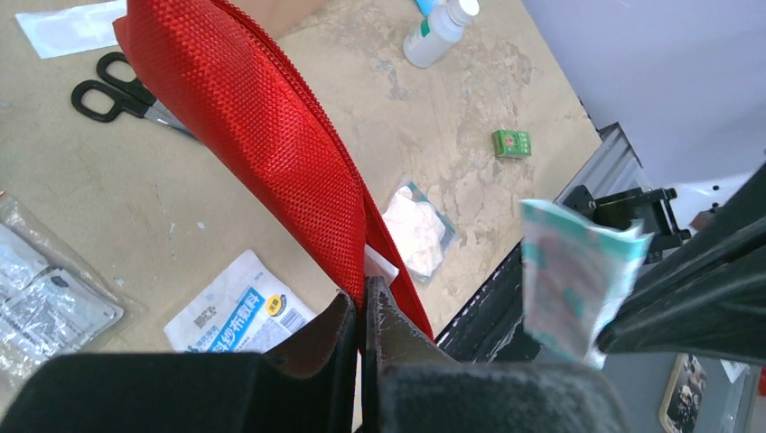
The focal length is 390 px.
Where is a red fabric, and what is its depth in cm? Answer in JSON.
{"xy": [209, 62], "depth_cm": 8.3}
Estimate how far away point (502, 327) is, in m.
0.464
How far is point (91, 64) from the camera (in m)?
0.309
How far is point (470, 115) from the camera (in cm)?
52.4
